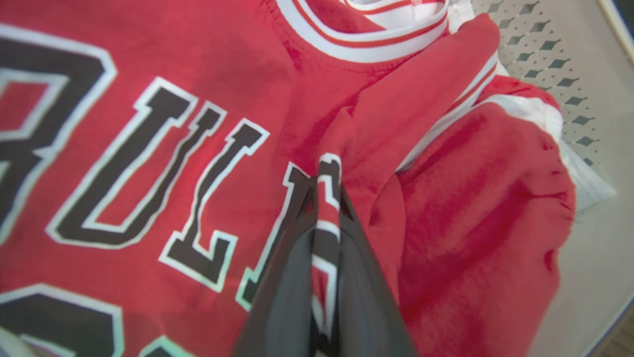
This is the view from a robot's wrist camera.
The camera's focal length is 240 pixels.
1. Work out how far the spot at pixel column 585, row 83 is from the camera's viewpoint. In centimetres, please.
Maybe 13.0 cm.
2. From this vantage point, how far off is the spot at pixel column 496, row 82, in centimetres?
Its depth is about 13.8 cm.
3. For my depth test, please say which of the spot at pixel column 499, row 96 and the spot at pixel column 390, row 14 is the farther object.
The spot at pixel column 390, row 14 sits farther back.
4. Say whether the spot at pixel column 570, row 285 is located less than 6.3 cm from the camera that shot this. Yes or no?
No
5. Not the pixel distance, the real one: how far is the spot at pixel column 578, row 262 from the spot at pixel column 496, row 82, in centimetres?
Best guess: 10.6 cm.
